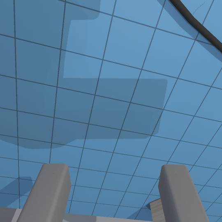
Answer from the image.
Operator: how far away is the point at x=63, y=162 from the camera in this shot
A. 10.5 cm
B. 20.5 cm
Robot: B
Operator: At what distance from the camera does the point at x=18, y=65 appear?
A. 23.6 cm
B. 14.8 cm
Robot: B
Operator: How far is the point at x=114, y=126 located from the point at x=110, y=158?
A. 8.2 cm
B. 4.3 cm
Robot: B
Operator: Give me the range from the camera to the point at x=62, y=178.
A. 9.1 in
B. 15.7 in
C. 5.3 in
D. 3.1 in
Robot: D
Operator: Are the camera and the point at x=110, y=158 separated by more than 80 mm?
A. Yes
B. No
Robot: A
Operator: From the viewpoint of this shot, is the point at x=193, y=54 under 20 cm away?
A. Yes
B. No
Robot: A
